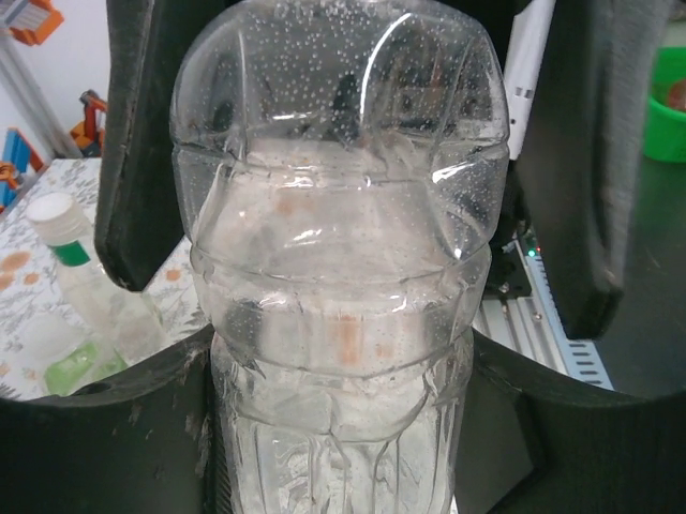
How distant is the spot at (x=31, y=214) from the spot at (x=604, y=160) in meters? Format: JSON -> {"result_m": 0.413}
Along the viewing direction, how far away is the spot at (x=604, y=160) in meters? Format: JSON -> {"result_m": 0.066}
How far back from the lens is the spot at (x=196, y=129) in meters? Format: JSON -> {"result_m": 0.087}
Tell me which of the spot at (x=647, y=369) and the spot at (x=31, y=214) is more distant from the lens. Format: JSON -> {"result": "spot at (x=647, y=369)"}
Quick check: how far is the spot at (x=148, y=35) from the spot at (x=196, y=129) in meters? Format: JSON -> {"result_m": 0.019}
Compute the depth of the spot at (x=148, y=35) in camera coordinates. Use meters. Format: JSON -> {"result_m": 0.080}
